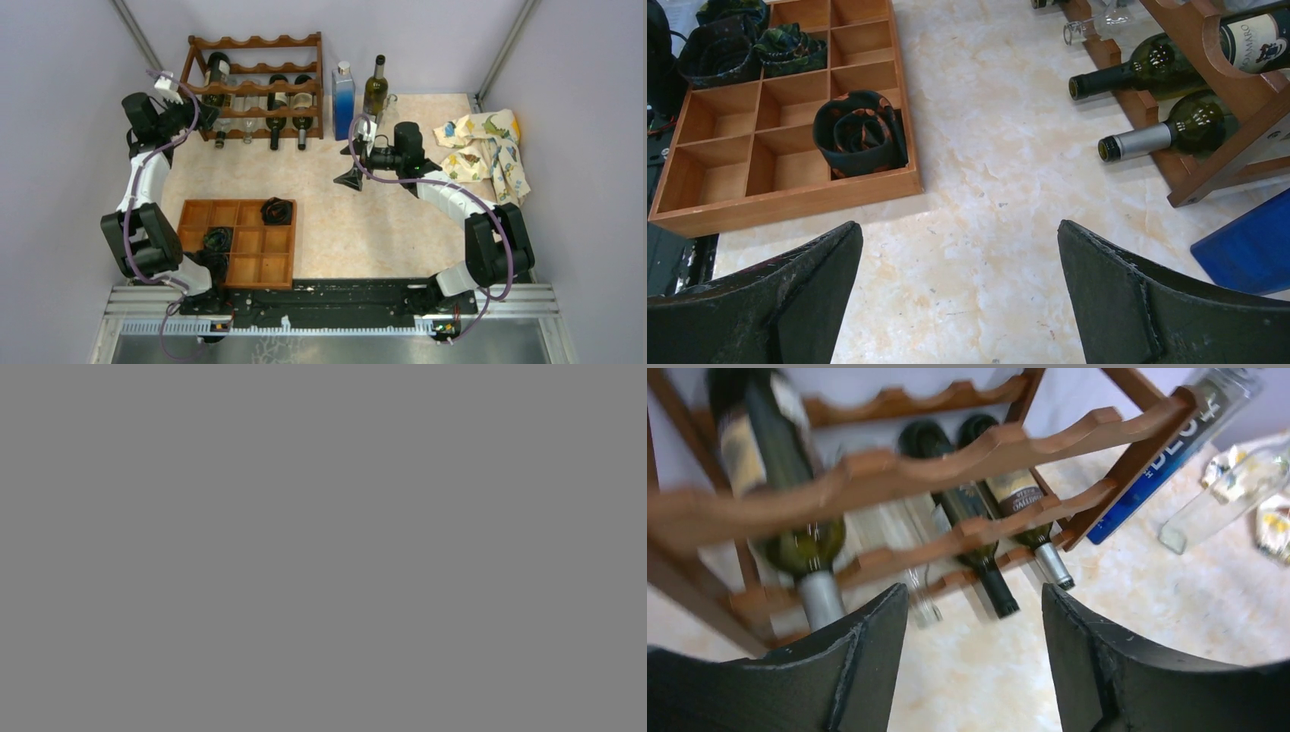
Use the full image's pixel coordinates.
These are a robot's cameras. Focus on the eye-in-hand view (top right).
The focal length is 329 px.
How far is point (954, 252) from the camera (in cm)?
33.6
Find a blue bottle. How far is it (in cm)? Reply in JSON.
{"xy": [1254, 242], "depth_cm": 25.7}
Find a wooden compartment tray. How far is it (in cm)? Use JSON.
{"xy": [798, 193], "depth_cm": 32.2}
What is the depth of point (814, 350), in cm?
10.1
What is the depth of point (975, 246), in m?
0.338
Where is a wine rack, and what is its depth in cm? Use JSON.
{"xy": [1224, 72], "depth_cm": 26.8}
